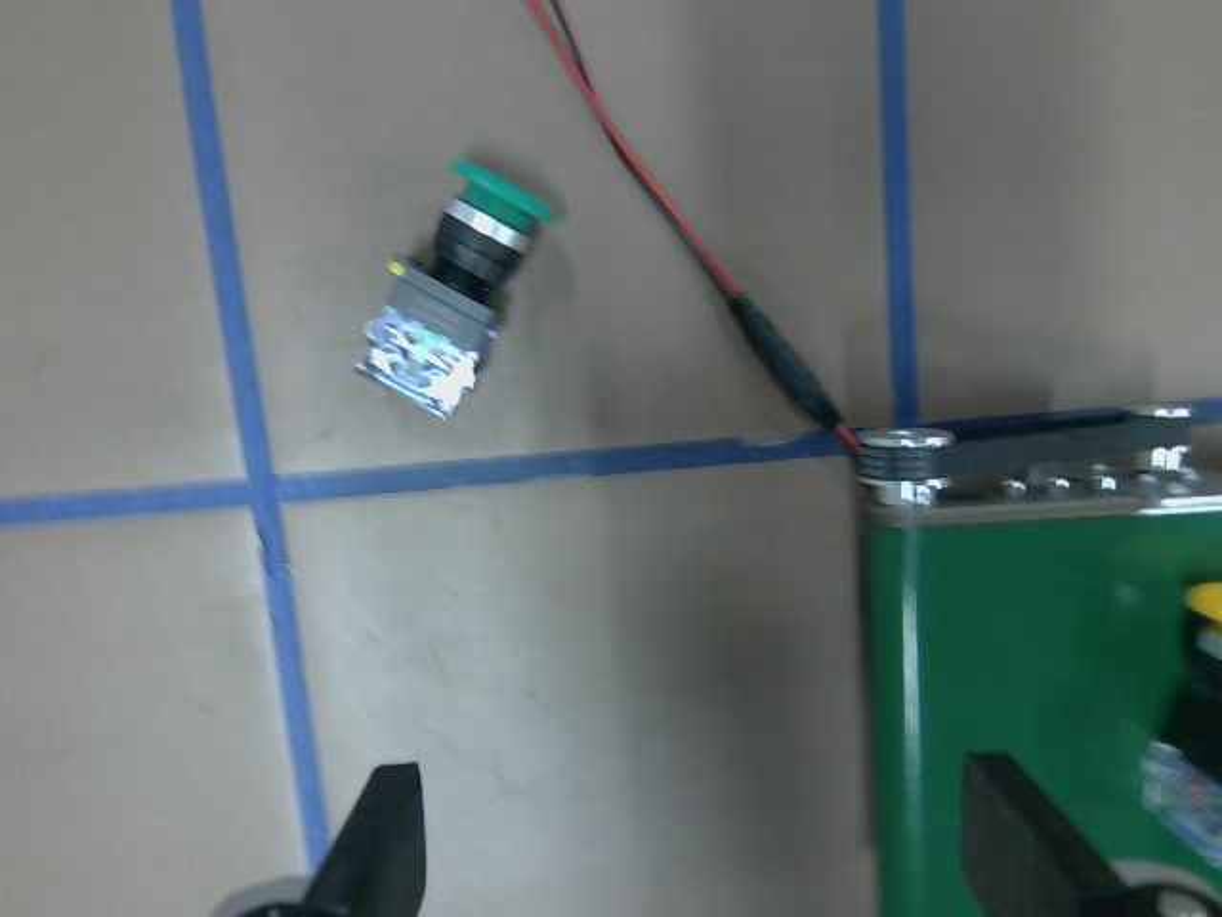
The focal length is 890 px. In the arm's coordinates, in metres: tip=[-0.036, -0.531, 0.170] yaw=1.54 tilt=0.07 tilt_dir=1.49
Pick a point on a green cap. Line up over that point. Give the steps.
Green cap: pixel (489, 191)
Spot straight below the gripper: (618, 560)
Error right in the image ≈ -0.040 m
Error up in the image ≈ 0.129 m
Image right, in the arm's axes = (cos(yaw), sin(yaw)) = (cos(1.54), sin(1.54)) = (0.031, 1.000)
Image up, in the arm's axes = (-sin(yaw), cos(yaw)) = (-1.000, 0.031)
Move = error right × image right + error up × image up = -0.040 × (0.031, 1.000) + 0.129 × (-1.000, 0.031) = (-0.130, -0.036) m
New position = tip + move = (-0.036, -0.531) + (-0.130, -0.036) = (-0.166, -0.567) m
Distance to move = √((-0.130)² + (-0.036)²) = 0.135 m
Lined up already (within 0.02 m)? 0.135 ≥ 0.02, so no
